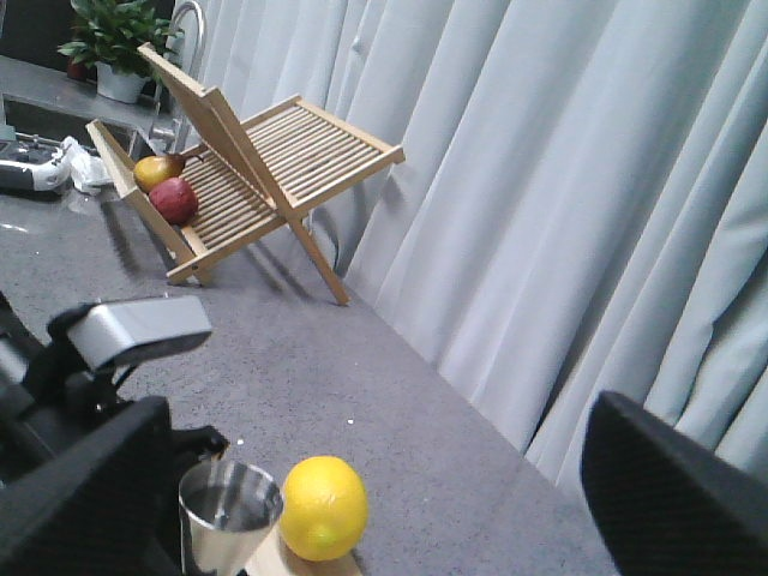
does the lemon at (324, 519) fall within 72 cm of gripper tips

yes

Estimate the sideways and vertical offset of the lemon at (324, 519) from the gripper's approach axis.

4.0 cm to the left, 21.9 cm down

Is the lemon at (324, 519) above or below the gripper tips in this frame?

below

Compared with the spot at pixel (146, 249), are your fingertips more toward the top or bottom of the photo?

bottom

